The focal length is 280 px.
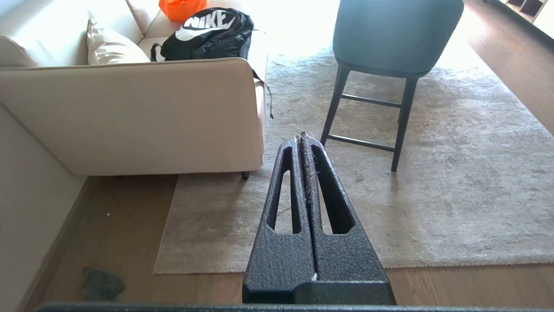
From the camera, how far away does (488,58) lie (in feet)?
6.46

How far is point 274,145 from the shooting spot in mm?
1485

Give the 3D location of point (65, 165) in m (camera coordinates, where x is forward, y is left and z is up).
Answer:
(1.162, 0.891, -0.027)

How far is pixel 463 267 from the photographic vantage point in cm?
106.6

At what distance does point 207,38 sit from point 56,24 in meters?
0.53

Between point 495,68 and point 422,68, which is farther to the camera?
point 495,68

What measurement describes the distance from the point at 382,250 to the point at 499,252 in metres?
0.46

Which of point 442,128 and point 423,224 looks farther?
point 442,128

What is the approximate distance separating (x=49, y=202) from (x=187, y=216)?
531 mm

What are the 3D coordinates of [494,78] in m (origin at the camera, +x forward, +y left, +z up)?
(1.812, -1.423, 0.531)

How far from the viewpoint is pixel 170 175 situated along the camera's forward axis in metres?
1.40

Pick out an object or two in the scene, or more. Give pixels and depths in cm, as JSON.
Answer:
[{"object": "wall", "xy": [25, 208], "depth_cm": 100.2}, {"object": "floor", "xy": [130, 216], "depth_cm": 125.6}, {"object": "cloth", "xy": [101, 284], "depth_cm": 107.3}]

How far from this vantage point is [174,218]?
4.050 ft

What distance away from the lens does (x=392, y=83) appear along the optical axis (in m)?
1.81

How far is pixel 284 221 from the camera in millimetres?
1196

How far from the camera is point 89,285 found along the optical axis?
3.509 ft

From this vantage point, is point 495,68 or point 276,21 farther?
point 276,21

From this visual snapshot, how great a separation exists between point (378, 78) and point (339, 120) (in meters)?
0.52
